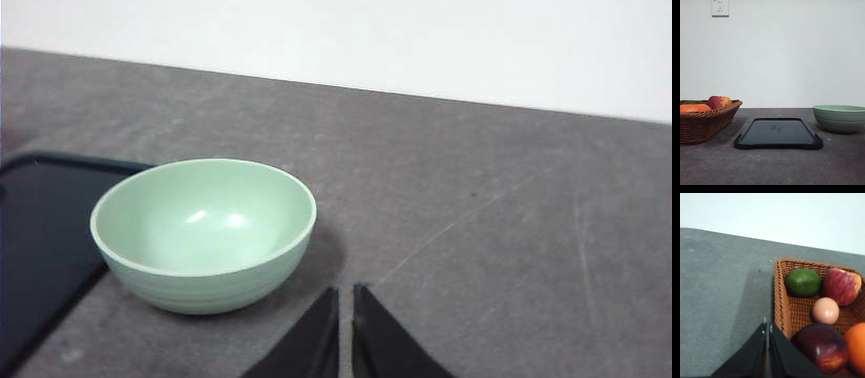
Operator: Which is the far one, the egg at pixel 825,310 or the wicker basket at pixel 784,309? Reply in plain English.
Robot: The egg lies farther out.
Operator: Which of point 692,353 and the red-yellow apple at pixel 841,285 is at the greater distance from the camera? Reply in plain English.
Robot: The red-yellow apple at pixel 841,285 sits farther back.
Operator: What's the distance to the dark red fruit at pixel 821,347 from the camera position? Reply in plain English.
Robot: It's about 0.194 metres away.
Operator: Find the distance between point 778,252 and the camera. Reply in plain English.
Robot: Roughly 0.620 metres.
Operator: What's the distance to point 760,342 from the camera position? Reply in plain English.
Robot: 0.095 metres from the camera.
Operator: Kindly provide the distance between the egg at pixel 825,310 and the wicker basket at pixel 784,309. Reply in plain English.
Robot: Best guess: 0.081 metres.
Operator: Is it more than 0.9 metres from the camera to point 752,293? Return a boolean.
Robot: False
